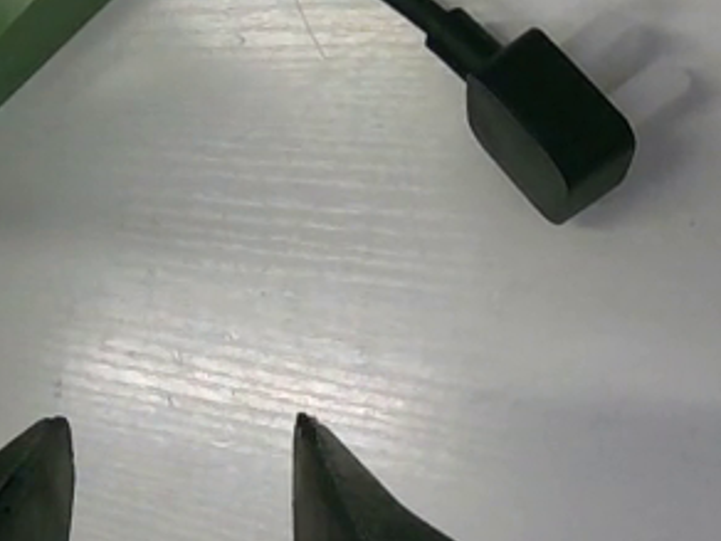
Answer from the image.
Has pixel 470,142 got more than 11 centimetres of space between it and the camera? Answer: yes
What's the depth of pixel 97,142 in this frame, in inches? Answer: 11 inches
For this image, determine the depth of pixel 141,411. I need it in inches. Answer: 11 inches
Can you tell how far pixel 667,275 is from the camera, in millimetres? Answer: 238 millimetres
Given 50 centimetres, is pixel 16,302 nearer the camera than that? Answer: yes
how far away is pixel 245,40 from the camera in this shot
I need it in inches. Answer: 10 inches
